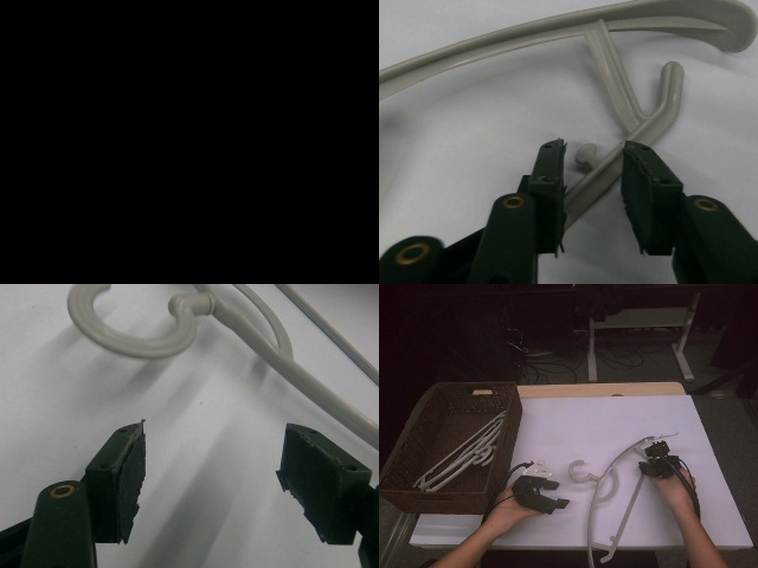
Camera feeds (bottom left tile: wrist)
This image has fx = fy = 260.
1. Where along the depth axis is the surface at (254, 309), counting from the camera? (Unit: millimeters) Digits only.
208
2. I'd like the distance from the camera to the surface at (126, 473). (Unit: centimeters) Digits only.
7.7
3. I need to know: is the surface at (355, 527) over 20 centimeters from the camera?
no
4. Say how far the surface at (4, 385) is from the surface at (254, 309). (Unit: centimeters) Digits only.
18.3
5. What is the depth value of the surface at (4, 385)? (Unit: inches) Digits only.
5.6
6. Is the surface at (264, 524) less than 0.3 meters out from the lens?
yes
